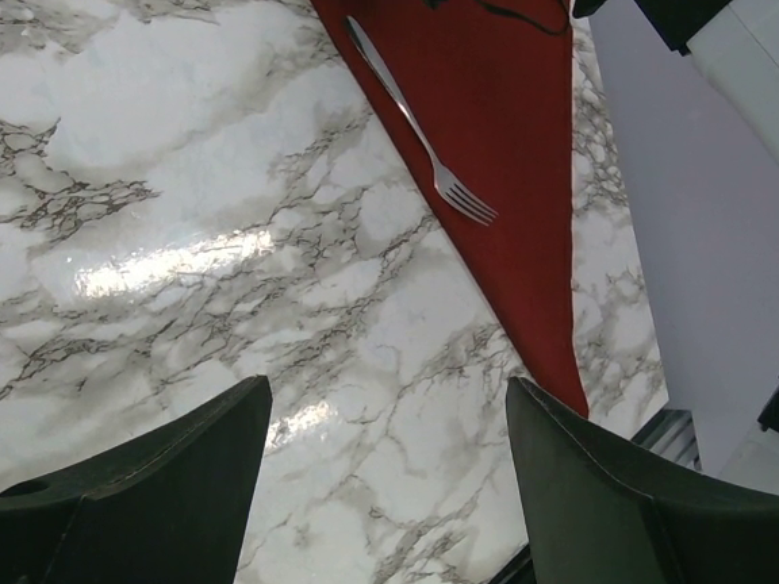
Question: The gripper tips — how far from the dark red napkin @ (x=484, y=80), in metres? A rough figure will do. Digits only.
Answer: 0.43

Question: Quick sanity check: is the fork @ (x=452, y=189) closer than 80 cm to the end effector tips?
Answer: yes

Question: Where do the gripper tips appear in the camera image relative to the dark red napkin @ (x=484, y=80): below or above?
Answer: below

